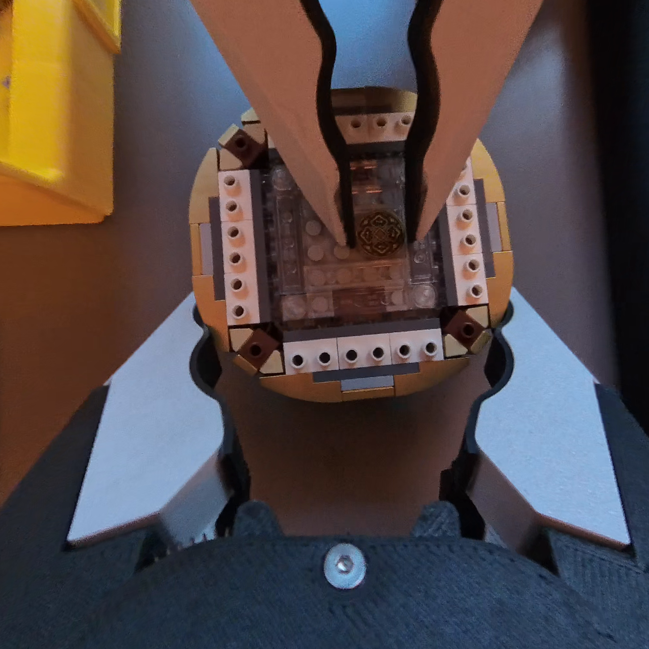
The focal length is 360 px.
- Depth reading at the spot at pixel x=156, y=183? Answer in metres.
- 0.160 metres
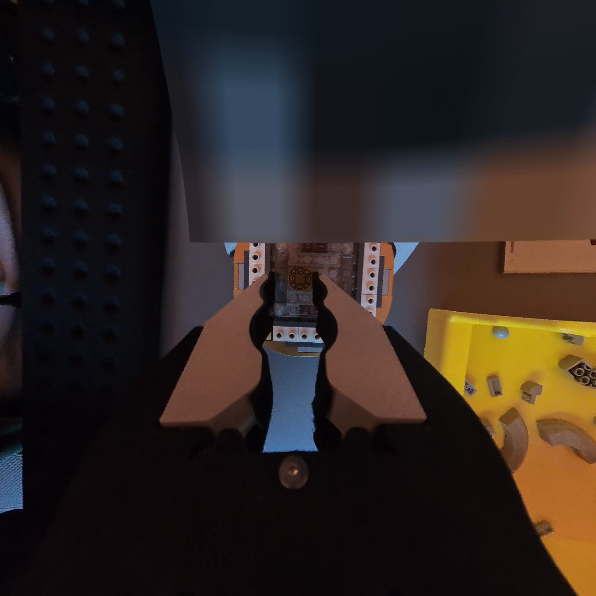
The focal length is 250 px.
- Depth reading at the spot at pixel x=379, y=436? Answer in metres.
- 0.063 metres
